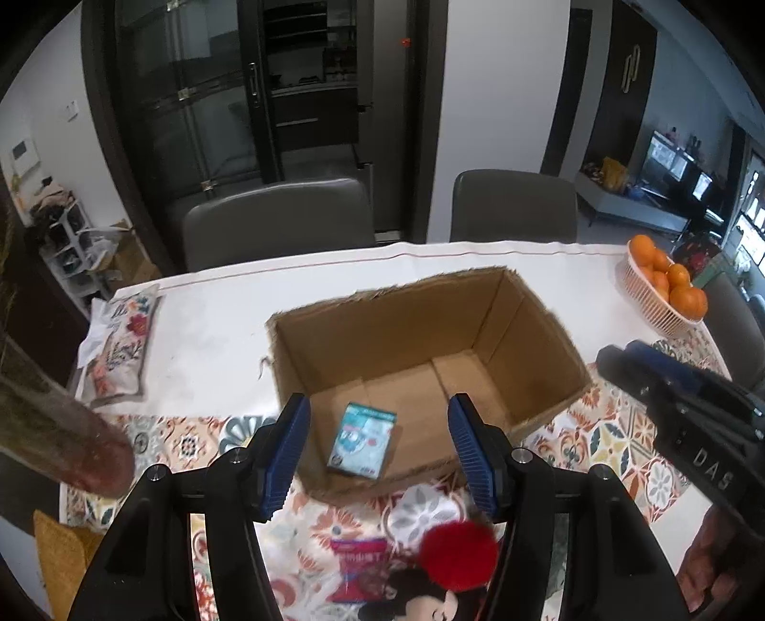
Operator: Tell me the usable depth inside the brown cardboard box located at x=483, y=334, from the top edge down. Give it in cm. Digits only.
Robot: 14.5
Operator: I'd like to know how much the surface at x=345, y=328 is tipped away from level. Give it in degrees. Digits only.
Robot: 87
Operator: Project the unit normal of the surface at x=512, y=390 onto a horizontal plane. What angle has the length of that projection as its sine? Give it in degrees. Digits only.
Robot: 89
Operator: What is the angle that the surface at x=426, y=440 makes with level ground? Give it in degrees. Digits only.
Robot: 3
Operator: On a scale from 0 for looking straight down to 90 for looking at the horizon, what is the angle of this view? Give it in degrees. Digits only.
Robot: 40
